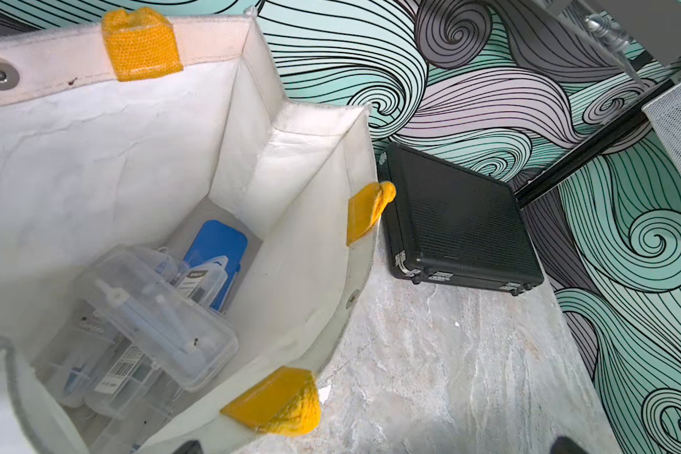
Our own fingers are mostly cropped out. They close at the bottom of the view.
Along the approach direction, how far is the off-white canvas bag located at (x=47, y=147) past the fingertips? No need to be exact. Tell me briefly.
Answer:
15 cm in the pointing direction.
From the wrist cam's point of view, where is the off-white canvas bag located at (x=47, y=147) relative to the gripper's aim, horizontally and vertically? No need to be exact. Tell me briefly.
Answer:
You'd go 20 cm to the left and 5 cm up.
